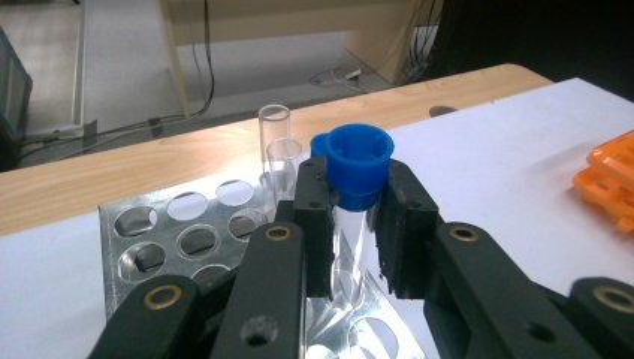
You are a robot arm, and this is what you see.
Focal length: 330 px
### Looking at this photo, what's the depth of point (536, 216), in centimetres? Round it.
Estimated at 28 cm.

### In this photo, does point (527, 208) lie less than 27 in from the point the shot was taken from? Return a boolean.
true

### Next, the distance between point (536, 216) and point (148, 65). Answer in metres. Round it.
Best guess: 2.10 m.

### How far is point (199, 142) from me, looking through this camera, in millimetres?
The depth is 343 mm.

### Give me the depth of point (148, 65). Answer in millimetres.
Approximately 1881 mm.

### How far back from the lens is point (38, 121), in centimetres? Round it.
Estimated at 140 cm.

